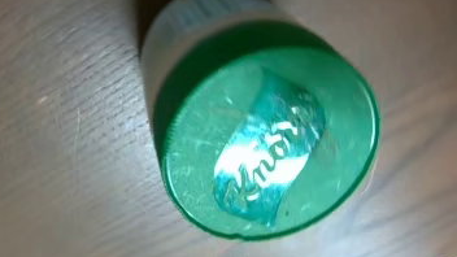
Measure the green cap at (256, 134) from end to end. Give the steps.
Real size: about 6.4 cm
Edges: (178, 207), (341, 57)
Size in pixels = sqrt((341 - 178)^2 + (207 - 57)^2) = 222 px
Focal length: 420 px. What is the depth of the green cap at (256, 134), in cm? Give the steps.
Distance = focal length * real size / size in pixels = 420 * 6.4 / 222 = 12.1 cm
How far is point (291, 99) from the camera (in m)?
0.119
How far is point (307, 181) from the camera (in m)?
0.132
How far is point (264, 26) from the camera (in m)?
0.121
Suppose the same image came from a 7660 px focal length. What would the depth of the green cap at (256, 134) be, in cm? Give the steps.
Distance = focal length * real size / size in pixels = 7660 * 6.4 / 222 = 220.8 cm
